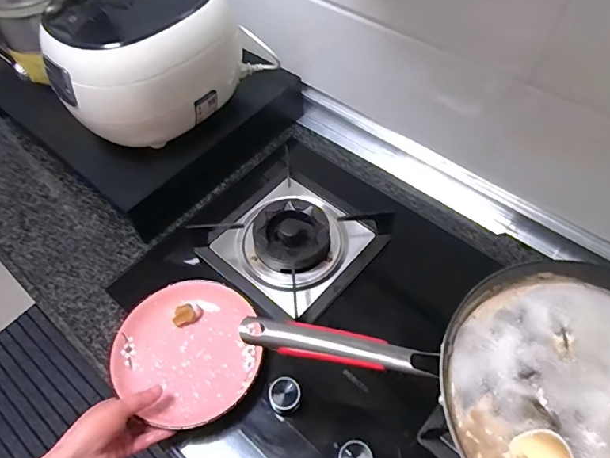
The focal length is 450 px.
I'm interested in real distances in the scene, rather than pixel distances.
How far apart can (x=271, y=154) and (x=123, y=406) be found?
1.701 feet

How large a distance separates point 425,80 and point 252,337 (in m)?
0.63

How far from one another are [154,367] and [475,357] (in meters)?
0.41

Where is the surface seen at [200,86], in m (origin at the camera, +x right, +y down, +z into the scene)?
(-0.160, -0.218, 0.685)

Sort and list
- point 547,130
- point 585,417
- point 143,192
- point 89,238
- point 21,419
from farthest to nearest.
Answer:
point 21,419 → point 547,130 → point 89,238 → point 143,192 → point 585,417

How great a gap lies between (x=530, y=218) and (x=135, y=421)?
65.1cm

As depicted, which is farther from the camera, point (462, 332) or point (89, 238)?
point (89, 238)

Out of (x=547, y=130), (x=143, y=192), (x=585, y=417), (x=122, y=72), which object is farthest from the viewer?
(x=547, y=130)

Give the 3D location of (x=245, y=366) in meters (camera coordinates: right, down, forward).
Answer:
(-0.080, 0.185, 0.615)

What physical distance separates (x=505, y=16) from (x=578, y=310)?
21.21 inches

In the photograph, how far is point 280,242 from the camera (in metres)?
0.75

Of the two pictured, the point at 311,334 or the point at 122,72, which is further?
the point at 122,72

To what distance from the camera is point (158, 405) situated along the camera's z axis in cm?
58.3

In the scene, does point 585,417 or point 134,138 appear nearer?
point 585,417

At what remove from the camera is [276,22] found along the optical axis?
794 millimetres

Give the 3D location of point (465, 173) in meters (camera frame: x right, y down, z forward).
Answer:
(0.275, -0.095, 0.786)

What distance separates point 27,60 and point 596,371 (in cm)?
97.3

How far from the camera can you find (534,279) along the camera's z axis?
560mm

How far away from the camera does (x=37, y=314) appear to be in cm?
164.0

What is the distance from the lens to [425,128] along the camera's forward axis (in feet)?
3.04

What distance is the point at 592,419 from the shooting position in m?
0.47

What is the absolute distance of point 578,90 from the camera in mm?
817

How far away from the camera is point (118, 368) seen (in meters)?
0.59
